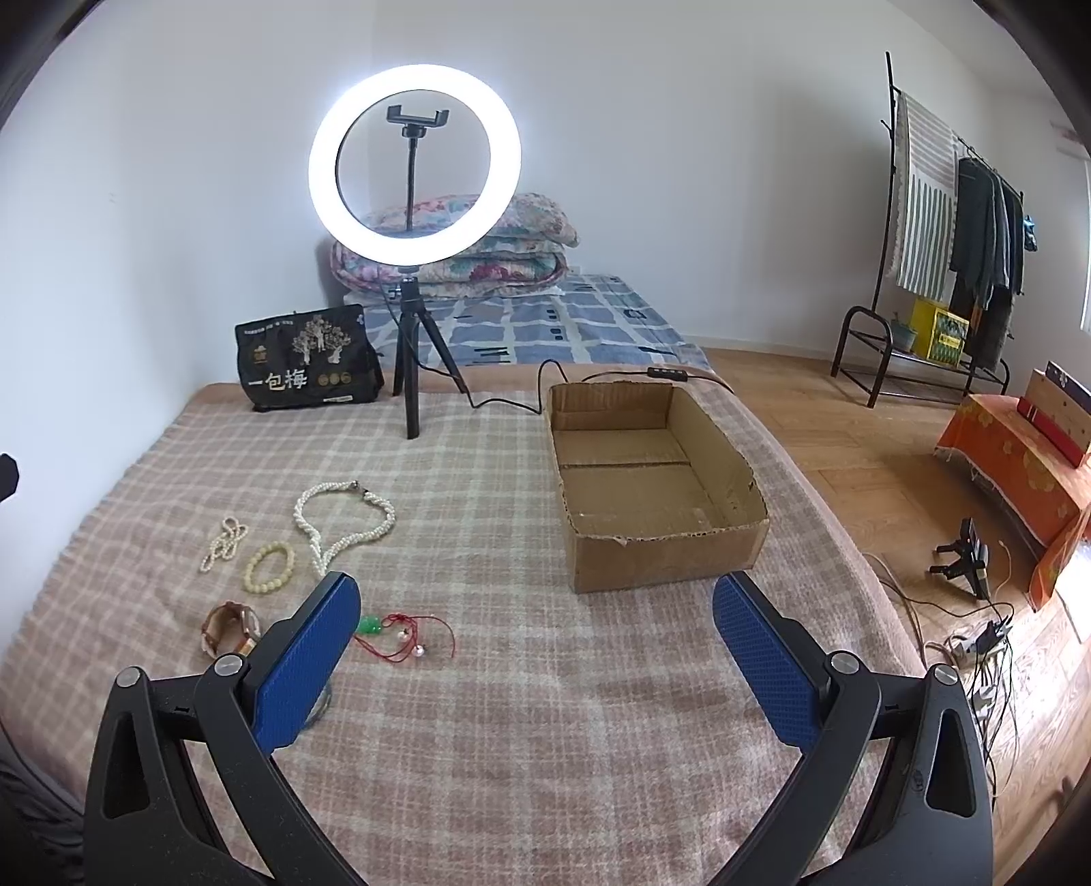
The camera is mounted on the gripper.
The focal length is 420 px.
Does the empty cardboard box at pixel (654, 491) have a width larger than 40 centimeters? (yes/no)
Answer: No.
